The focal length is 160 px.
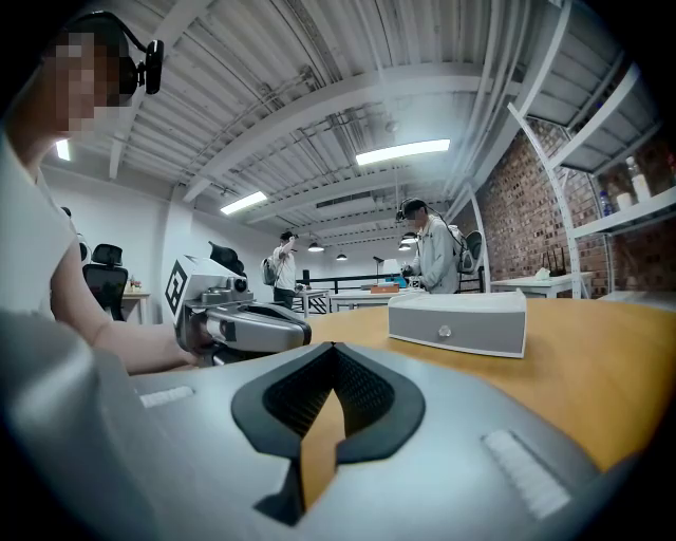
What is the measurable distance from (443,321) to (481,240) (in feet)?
4.126

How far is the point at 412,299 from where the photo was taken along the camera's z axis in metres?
0.440

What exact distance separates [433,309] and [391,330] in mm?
144

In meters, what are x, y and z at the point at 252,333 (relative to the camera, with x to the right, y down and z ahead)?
(-0.075, 0.058, 0.124)

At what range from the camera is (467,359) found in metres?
0.235

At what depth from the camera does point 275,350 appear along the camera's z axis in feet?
0.409

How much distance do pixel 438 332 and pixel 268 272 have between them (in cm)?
217.5

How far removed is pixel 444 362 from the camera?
250 mm

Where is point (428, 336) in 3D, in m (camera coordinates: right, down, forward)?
(0.214, 0.165, 0.335)

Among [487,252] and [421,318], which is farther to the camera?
[487,252]

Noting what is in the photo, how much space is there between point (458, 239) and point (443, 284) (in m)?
0.379

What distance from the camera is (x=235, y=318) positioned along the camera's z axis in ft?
0.407

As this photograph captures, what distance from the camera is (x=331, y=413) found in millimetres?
172

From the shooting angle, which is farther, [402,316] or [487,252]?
[487,252]

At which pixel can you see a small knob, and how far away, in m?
(445, 333), 0.297 m

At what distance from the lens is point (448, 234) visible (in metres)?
1.022

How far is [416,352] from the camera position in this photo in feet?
1.046
